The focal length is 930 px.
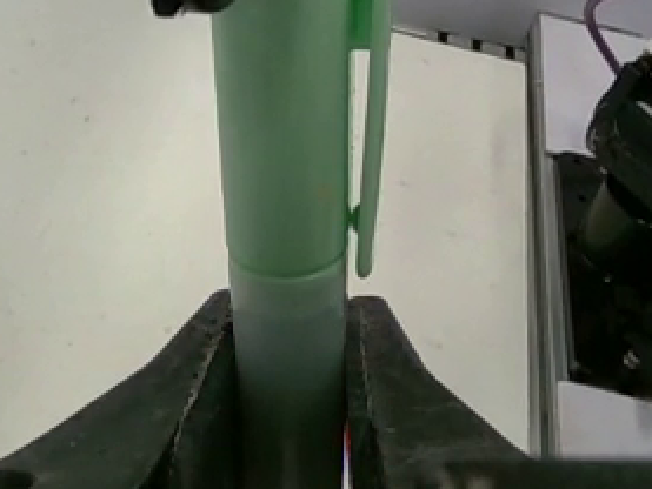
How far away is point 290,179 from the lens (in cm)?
10.1

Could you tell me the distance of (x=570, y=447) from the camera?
490 mm

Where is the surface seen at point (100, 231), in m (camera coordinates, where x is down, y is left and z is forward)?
(-0.008, 0.132, 0.542)

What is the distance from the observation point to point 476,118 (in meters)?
0.688

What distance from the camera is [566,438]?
49.3cm

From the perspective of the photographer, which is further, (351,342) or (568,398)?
(568,398)

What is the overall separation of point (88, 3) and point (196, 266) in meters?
0.277

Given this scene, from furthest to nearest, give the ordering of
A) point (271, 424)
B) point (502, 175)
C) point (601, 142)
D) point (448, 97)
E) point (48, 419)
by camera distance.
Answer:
1. point (448, 97)
2. point (502, 175)
3. point (601, 142)
4. point (48, 419)
5. point (271, 424)

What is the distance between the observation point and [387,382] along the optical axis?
0.343 feet

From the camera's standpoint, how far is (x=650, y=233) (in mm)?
538

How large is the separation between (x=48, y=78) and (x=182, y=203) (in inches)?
5.79

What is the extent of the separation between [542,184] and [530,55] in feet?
0.593

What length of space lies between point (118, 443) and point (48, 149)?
525 mm

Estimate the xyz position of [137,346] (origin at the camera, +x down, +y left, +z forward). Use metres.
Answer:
(0.054, 0.099, 0.491)

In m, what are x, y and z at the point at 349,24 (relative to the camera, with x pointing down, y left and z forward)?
(-0.023, -0.003, 0.097)

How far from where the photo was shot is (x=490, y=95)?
2.335 ft

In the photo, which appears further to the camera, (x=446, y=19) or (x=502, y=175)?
(x=446, y=19)

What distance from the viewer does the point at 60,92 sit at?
0.621 meters

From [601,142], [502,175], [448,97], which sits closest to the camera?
[601,142]

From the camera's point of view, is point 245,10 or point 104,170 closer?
point 245,10

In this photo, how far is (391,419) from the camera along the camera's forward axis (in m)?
0.093

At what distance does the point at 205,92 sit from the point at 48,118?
111mm

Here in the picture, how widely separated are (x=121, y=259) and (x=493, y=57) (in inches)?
14.72
